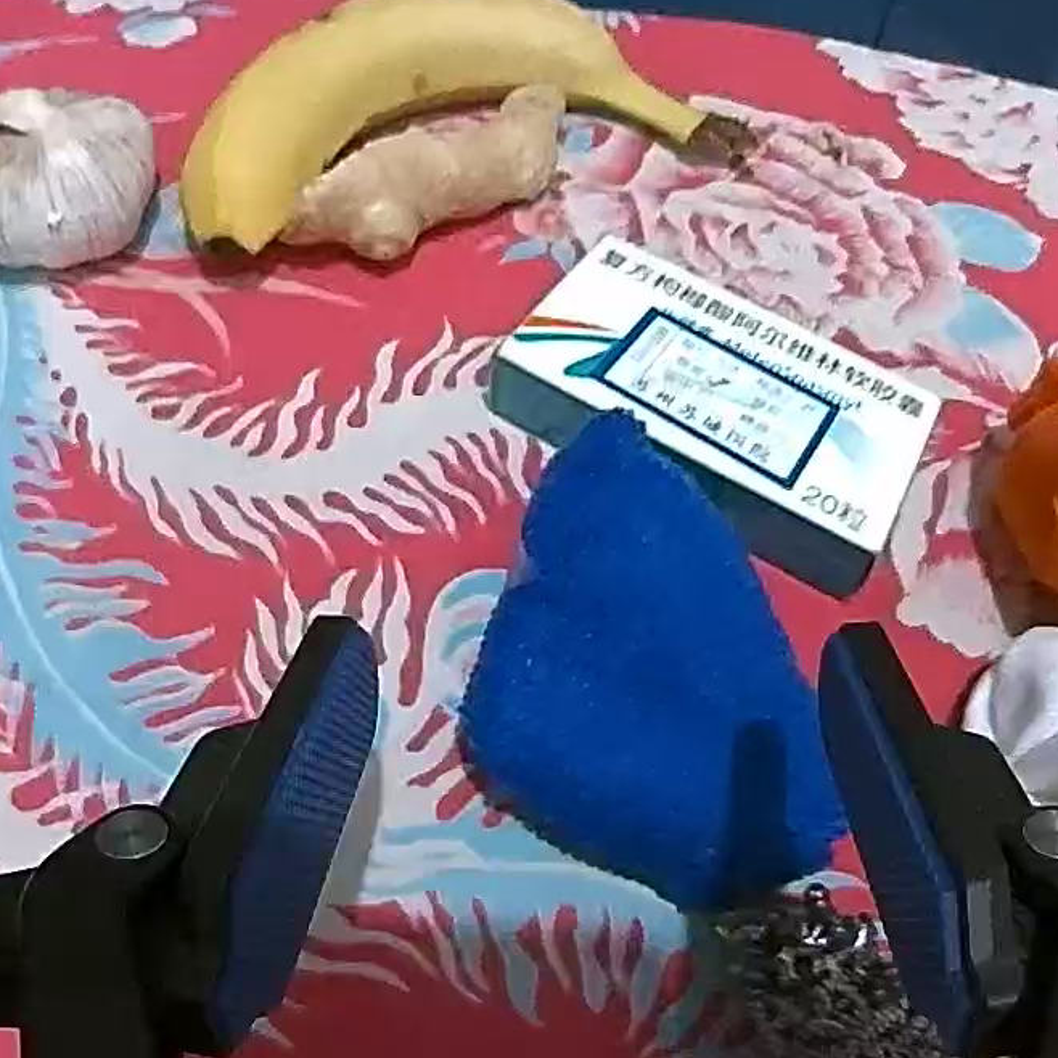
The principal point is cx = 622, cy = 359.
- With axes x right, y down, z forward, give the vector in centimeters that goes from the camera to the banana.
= -6.1, -8.6, 26.4
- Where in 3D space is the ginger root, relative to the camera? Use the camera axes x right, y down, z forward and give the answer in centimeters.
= -4.3, -5.0, 24.3
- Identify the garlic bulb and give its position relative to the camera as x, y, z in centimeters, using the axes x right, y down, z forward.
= -13.2, -4.9, 20.6
